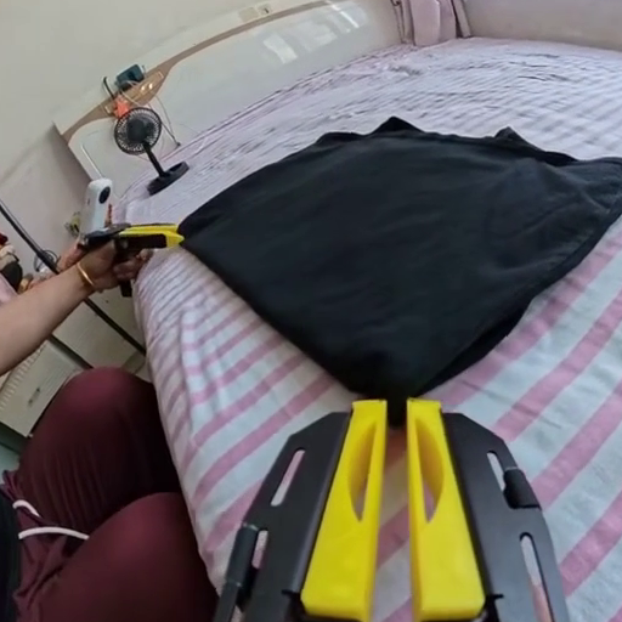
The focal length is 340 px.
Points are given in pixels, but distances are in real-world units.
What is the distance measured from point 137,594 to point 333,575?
1.068 ft

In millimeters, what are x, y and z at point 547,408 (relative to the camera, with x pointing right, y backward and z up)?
(136, -159, -51)

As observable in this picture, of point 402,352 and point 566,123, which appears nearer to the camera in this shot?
point 402,352

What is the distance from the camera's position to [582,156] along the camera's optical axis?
35.6cm

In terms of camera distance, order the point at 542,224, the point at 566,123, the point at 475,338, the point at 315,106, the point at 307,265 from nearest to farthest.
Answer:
1. the point at 475,338
2. the point at 542,224
3. the point at 307,265
4. the point at 566,123
5. the point at 315,106

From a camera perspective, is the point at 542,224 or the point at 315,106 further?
the point at 315,106

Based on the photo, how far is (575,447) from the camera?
0.442 feet

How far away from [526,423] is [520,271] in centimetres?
12.3

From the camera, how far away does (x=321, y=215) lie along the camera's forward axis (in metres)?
0.442

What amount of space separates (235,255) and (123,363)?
153.8cm

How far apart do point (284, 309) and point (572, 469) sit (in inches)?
10.32

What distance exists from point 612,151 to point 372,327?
457 mm

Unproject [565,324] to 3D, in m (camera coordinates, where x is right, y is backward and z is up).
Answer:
(0.173, -0.194, -0.001)

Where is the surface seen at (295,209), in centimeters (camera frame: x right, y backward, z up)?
(-2.5, -49.0, 14.4)

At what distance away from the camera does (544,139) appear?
42.5 cm

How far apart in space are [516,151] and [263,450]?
0.475m

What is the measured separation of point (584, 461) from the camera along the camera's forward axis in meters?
0.127

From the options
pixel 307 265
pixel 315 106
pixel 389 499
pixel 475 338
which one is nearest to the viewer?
pixel 389 499

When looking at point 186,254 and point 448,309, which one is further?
point 186,254

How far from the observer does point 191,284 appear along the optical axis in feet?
1.609

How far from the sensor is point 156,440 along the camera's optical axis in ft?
1.639

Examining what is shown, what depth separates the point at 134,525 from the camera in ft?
0.935

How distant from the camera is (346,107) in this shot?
1.027m
